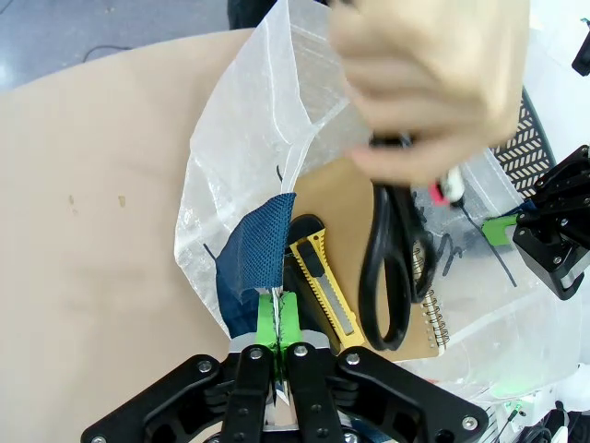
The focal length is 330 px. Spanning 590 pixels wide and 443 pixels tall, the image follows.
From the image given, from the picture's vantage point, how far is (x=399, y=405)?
0.296ft

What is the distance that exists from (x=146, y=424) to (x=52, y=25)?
1.97 meters

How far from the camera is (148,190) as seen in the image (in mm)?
328

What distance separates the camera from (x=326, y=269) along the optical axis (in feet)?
0.75

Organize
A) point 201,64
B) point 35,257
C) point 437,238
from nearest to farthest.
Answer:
1. point 437,238
2. point 35,257
3. point 201,64

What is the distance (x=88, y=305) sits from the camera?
0.29 m

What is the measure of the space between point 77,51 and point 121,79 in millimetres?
1364

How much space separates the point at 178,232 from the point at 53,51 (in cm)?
160.6

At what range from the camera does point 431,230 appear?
207mm

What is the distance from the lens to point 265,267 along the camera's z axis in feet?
0.45

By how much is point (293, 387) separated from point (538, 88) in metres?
1.18

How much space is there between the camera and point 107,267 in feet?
0.99

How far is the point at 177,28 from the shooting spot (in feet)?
4.33

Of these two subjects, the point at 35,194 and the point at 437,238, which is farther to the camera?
the point at 35,194

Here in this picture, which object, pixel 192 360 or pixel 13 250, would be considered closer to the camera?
pixel 192 360

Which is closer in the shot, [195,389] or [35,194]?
[195,389]

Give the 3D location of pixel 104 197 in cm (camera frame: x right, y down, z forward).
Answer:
(-20.9, -4.3, 31.0)

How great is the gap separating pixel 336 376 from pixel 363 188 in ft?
0.42

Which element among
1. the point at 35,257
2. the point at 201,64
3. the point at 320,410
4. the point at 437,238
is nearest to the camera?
the point at 320,410

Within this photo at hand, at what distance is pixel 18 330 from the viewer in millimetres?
256

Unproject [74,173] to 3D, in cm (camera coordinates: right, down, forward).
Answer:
(-24.8, -7.2, 30.1)

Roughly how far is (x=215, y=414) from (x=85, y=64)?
16.53 inches

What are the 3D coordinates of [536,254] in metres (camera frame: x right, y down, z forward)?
(0.120, 0.008, 0.142)
